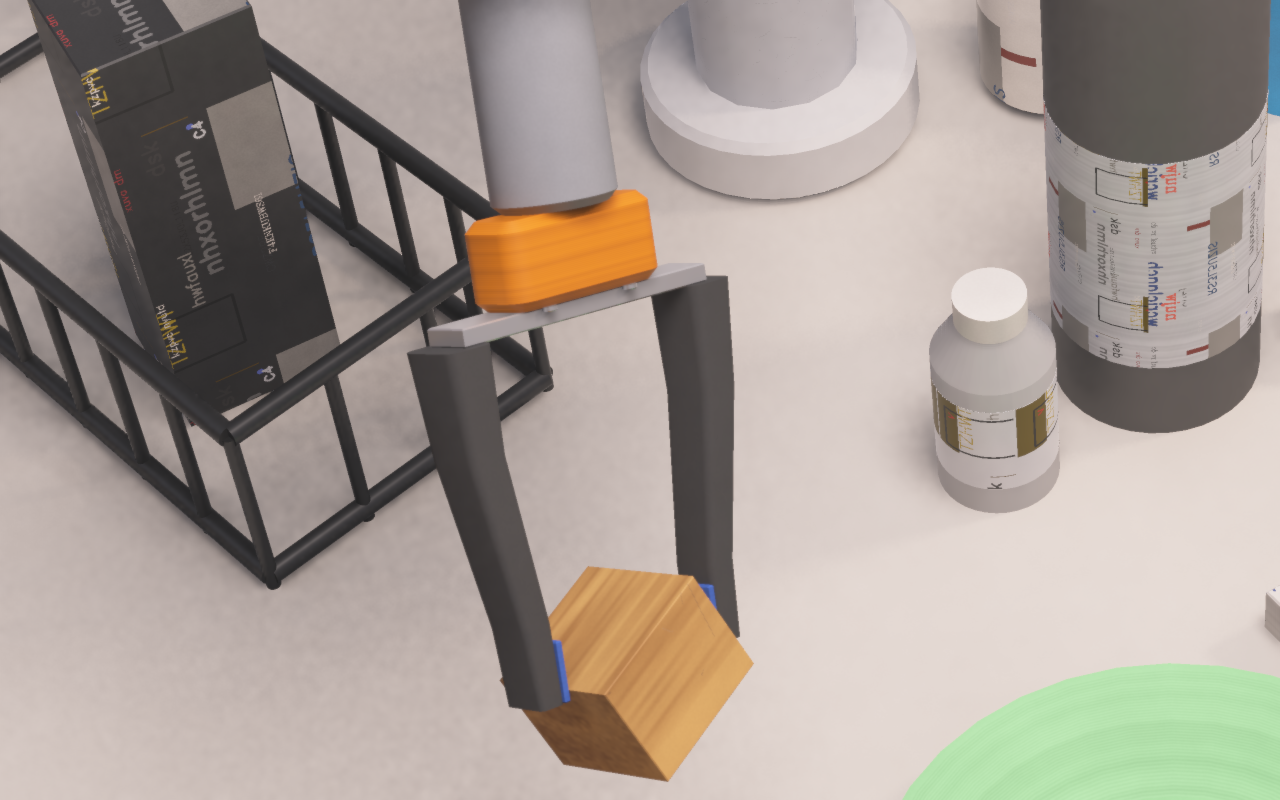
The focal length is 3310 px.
**Question:** camera to the box @ [192, 187] distance pls
Give it in m. A rough figure will do. Tell me briefly.
**Answer:** That's 1.4 m.

**Question:** Tell me if the spot at pixel [249, 208] is beyond 3 m from the camera. (Y/N)
**Answer:** N

**Question:** am i right that the block @ [638, 672] is further from camera than the spot at pixel [917, 505]
(Y/N)
**Answer:** N

**Question:** Depth of the bottle @ [994, 396] from the viewer? Give it in m. A rough figure will do. Tell me briefly.
**Answer:** The depth is 1.3 m.

**Question:** What distance separates the spot at pixel [66, 474] from the camera? Give it in m. A rough figure will do. Tell me briefly.
**Answer:** It's about 1.4 m away.

**Question:** nearer the camera? the spot at pixel [544, 729] or the spot at pixel [1055, 583]
Tell me briefly.
**Answer:** The nearer one is the spot at pixel [544, 729].

**Question:** What's the range from the camera to the spot at pixel [1036, 421]? Give it in m. A rough figure will do. Tell me briefly.
**Answer:** About 1.3 m.

